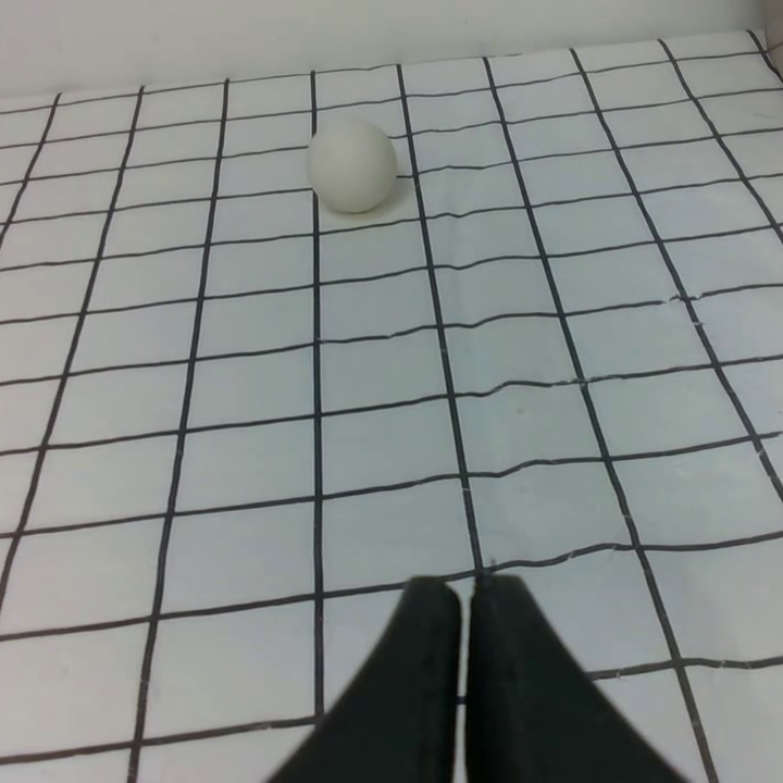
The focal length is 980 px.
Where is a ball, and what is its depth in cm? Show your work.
Position in the image: (353, 166)
Endpoints: (352, 120), (352, 212)
Apparent size = 212 − 120 = 92 px
Physical size ≈ 3.9 cm
Distance from the camera = focal length × physical size ÷ apparent size = 980 × 3.9 ÷ 92 = 41.5 cm
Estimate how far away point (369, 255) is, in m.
0.412
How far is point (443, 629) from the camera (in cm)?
9.9
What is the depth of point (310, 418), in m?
0.342
